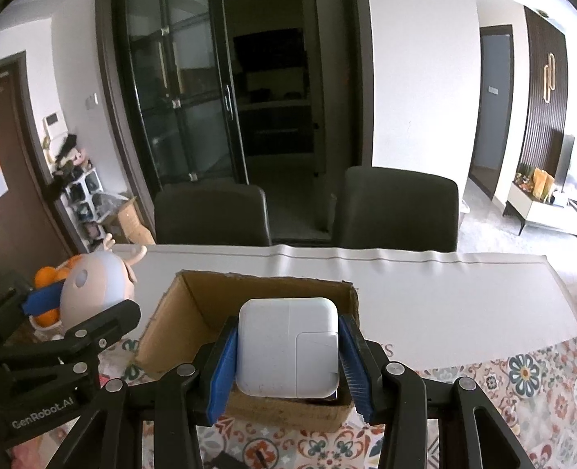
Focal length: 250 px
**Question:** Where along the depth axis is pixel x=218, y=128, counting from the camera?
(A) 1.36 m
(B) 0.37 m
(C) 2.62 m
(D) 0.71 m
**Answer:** A

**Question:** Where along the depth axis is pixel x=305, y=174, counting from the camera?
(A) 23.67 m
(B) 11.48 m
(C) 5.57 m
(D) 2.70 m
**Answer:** D

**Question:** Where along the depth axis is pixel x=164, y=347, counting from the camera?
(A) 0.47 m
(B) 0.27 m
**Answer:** B

